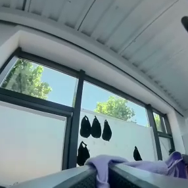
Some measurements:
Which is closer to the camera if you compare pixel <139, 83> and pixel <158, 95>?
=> pixel <139, 83>
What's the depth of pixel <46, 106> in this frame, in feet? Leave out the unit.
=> 3.2
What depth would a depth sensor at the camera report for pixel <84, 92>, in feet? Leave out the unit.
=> 4.7
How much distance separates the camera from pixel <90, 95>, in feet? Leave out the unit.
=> 4.8
